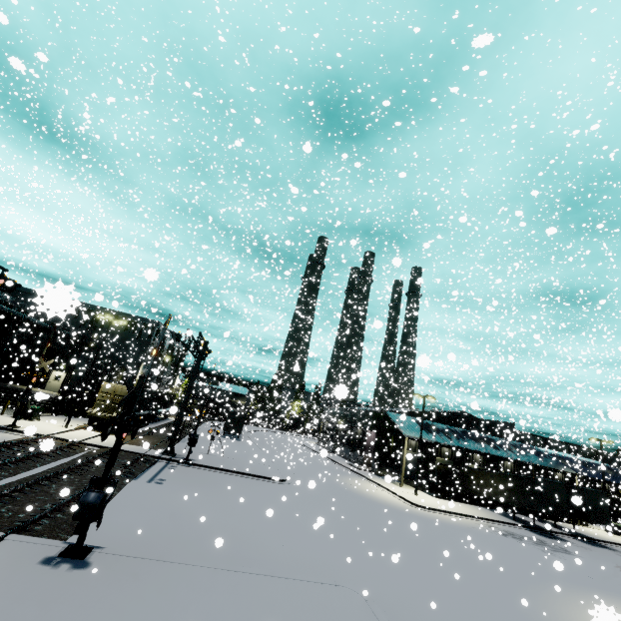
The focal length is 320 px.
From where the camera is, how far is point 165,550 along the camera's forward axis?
434 inches

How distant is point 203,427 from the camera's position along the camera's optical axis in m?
53.4

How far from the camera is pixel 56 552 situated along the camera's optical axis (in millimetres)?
9008

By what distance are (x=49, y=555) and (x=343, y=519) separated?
15157 millimetres

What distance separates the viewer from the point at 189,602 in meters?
8.15

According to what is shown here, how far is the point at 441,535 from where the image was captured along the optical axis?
67.6 ft

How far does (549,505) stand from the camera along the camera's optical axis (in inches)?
1102

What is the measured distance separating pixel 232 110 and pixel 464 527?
30.6 m

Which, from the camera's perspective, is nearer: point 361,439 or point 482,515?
point 482,515

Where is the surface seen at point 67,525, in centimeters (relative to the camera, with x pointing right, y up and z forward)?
(-838, -745, 1104)

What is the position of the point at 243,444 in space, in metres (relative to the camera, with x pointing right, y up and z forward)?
(-8.70, -17.45, 41.31)

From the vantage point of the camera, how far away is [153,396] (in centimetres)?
3973

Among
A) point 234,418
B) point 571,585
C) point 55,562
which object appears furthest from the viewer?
point 234,418

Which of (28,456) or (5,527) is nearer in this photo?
(5,527)

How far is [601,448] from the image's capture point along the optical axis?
38462 mm

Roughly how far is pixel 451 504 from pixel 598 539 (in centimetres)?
3591

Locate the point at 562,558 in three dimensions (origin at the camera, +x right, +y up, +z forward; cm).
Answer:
(1699, -1678, 2159)

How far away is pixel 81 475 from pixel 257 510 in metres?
9.23

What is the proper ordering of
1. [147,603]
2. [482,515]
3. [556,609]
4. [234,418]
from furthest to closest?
[234,418]
[482,515]
[556,609]
[147,603]

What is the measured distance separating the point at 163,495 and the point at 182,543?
5.54 m

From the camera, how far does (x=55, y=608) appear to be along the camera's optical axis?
274 inches

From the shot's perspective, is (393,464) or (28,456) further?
(393,464)

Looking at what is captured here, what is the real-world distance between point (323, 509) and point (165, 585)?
13896mm
